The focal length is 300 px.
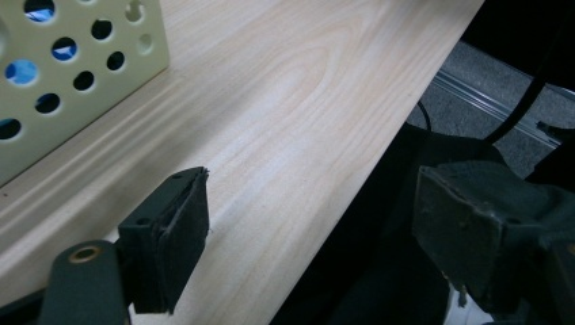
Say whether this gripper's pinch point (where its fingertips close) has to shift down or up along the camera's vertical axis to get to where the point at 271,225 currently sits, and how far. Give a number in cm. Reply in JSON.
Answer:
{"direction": "down", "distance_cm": 1.9}

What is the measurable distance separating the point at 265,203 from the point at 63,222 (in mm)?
78

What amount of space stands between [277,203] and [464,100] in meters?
1.458

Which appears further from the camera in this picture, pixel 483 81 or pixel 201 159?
pixel 483 81

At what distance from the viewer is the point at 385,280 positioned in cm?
20.1

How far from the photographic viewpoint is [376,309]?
188mm

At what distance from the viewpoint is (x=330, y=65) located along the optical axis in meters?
0.175

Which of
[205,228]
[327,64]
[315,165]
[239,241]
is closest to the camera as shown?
[205,228]

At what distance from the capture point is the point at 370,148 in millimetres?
150

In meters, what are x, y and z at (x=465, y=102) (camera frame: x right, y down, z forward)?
(0.798, -0.272, 1.310)

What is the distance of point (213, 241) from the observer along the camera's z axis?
0.383 ft

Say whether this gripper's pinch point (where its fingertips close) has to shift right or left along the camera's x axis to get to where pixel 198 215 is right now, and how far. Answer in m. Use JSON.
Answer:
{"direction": "left", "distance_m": 0.036}

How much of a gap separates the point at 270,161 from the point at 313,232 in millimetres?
38

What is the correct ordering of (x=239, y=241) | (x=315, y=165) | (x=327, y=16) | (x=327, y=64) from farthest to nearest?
(x=327, y=16), (x=327, y=64), (x=315, y=165), (x=239, y=241)

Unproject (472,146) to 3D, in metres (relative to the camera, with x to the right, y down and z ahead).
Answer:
(0.175, -0.015, 0.277)

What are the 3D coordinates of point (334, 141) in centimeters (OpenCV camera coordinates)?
(2.4, -1.1, 14.9)

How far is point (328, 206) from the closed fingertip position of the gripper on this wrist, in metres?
0.023

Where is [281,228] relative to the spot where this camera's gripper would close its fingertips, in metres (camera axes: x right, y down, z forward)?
(-0.012, 0.020, 0.010)

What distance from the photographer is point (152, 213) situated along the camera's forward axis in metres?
0.067

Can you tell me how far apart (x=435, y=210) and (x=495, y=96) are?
1.607 m

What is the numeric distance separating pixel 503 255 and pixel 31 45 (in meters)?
0.142

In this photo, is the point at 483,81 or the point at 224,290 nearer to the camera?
the point at 224,290

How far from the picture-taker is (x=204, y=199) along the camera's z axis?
9.1 cm

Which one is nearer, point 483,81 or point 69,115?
point 69,115

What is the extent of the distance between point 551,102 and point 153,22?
5.838ft

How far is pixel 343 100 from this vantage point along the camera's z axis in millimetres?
163

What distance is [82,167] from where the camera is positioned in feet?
0.404
